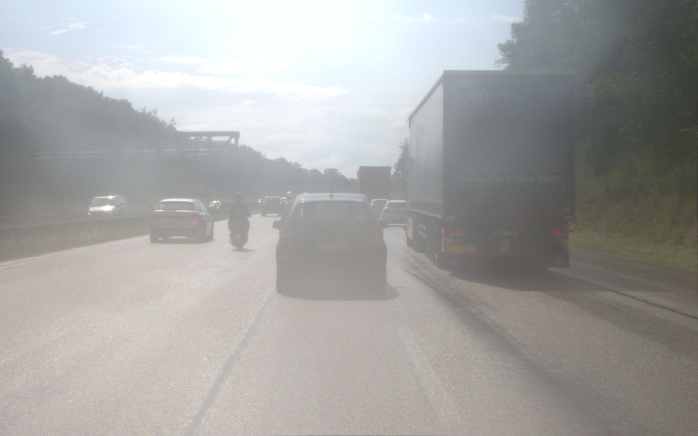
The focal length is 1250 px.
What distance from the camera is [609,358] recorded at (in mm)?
12090

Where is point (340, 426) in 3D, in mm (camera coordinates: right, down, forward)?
(-38, 1408, 8296)

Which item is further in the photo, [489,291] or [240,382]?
[489,291]

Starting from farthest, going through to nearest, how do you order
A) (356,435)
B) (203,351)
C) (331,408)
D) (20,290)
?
(20,290)
(203,351)
(331,408)
(356,435)

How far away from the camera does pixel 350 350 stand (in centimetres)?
1238

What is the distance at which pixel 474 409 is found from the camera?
922 cm

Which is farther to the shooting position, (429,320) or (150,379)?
(429,320)

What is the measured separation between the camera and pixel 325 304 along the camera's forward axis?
18.0 m

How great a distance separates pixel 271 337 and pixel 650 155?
5057 centimetres

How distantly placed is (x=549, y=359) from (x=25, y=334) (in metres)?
5.94

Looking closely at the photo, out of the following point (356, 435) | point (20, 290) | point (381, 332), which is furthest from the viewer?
point (20, 290)

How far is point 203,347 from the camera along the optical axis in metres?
12.6

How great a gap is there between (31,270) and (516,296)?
10669mm

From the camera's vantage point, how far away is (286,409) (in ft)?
29.3

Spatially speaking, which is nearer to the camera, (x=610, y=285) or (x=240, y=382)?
(x=240, y=382)

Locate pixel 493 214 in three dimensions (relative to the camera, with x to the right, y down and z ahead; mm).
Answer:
(2810, 11, 23839)

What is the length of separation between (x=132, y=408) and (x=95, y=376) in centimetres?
172

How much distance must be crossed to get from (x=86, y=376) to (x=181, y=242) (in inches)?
1210

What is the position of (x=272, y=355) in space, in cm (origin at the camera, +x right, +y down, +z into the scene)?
(-72, 137, 1208)

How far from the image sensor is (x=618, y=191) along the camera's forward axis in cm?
5734

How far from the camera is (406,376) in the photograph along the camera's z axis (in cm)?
1068

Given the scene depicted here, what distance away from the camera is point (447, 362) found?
11645mm

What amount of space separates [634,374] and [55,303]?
9.57 m
